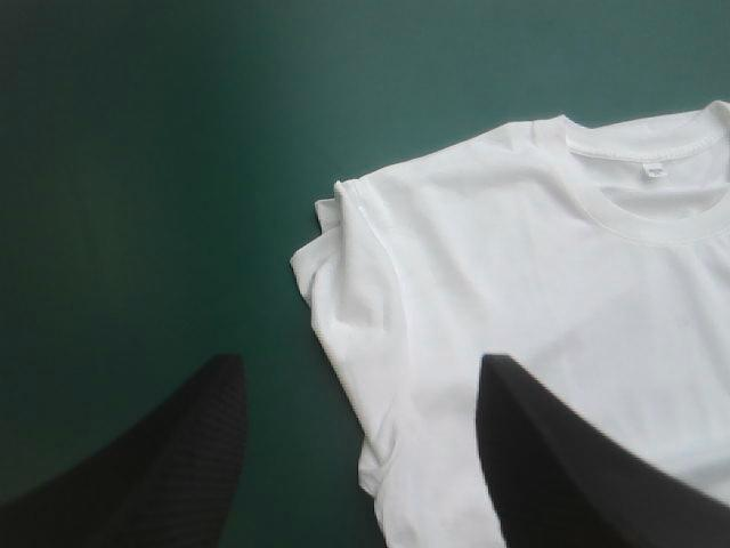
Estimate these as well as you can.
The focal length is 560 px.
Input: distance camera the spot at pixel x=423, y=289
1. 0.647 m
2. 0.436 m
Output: 2
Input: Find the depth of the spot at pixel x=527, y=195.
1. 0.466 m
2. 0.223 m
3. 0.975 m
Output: 1
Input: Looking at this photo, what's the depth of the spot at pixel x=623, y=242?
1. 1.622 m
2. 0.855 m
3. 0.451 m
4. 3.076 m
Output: 3
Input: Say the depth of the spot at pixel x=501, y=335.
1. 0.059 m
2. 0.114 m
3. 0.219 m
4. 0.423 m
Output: 4
